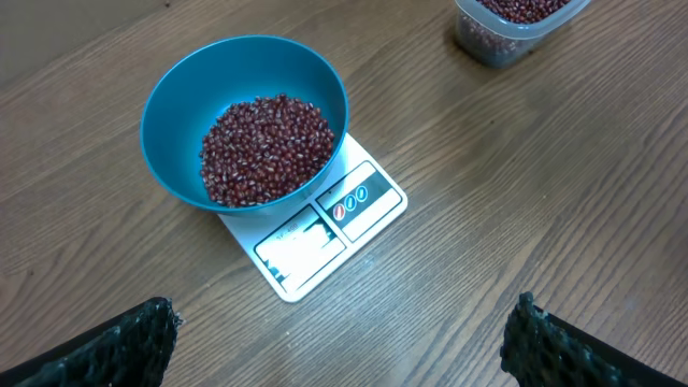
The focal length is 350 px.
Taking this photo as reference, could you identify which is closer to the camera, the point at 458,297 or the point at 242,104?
the point at 458,297

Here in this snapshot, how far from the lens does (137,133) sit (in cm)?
39.7

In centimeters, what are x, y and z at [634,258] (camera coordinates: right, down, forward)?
(27.7, 6.1, 33.0)

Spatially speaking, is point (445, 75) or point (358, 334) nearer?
point (358, 334)

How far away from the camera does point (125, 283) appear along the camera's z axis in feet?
1.08

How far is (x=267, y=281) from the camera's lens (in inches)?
12.93

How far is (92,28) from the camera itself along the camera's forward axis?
462 millimetres

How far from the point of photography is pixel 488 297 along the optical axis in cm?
31.9

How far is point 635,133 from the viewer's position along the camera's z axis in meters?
0.39

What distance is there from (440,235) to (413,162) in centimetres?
8.4

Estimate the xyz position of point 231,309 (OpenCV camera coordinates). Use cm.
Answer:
(-10.4, 10.5, 31.9)

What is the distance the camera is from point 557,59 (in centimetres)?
42.9

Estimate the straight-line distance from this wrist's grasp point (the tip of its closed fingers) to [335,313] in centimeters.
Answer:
23.3

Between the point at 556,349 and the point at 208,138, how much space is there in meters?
0.33

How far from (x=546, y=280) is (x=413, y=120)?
210mm

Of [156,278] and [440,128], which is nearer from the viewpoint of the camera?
[156,278]

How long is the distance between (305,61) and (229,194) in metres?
0.14

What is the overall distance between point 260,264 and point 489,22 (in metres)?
0.34

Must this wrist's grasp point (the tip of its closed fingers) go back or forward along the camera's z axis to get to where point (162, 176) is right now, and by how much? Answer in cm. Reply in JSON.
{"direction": "forward", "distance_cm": 16.9}

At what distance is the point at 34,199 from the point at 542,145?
1.800 feet

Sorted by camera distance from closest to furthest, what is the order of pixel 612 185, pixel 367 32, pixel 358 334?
pixel 358 334 < pixel 612 185 < pixel 367 32

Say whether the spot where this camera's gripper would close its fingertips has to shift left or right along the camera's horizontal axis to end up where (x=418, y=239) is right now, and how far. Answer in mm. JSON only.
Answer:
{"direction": "right", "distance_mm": 72}

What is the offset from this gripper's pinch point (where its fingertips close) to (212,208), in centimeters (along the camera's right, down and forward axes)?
(-9.6, -2.4, 15.9)

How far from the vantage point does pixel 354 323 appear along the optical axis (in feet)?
1.02

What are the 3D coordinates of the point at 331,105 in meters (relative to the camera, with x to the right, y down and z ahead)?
(-0.013, -0.081, 0.321)

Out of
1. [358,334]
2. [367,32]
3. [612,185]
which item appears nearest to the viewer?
[358,334]

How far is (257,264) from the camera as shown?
1.034 ft
